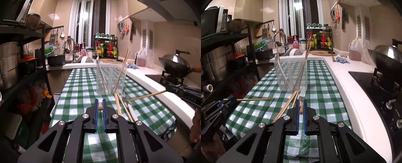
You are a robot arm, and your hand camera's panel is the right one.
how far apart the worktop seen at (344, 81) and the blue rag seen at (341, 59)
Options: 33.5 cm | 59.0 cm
33.5 cm
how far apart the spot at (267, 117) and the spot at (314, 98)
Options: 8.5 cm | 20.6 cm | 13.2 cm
20.6 cm
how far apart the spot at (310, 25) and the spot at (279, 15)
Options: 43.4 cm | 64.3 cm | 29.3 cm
64.3 cm
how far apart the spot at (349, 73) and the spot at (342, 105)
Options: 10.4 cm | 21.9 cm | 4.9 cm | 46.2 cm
21.9 cm
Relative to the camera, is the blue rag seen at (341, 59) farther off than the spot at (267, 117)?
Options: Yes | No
Yes
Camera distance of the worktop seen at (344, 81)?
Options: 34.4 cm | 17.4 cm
34.4 cm
